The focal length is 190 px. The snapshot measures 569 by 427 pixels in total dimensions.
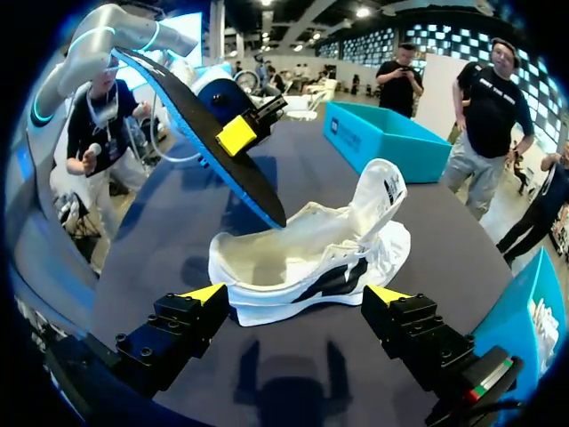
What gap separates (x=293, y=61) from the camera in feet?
14.304

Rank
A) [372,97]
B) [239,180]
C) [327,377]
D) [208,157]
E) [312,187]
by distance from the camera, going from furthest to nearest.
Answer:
[372,97], [312,187], [327,377], [239,180], [208,157]

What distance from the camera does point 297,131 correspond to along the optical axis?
704 millimetres

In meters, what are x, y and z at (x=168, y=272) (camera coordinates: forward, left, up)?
(0.250, 0.214, -0.090)

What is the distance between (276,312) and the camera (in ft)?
0.662

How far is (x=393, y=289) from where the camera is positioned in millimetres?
245

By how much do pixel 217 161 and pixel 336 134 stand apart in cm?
55.0

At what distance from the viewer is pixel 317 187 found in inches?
16.65

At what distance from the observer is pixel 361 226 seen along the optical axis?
0.700 ft

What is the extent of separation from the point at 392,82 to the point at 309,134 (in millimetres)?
1342

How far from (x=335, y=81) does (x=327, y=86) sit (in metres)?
0.163

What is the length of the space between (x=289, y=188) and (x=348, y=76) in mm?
6614

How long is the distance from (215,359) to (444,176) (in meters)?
1.470

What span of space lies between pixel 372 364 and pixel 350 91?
22.640 ft

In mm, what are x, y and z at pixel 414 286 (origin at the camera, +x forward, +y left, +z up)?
(246, -192, -109)

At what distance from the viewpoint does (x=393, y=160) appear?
0.392 m

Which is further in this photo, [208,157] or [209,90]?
[209,90]

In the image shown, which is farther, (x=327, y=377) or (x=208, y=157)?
(x=327, y=377)

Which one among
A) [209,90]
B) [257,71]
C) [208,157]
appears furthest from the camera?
[257,71]

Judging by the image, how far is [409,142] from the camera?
36.0 cm

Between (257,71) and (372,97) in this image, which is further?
(372,97)

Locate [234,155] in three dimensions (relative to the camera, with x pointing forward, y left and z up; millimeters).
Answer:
(137, 50, 51)

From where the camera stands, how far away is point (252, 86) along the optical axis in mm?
2530
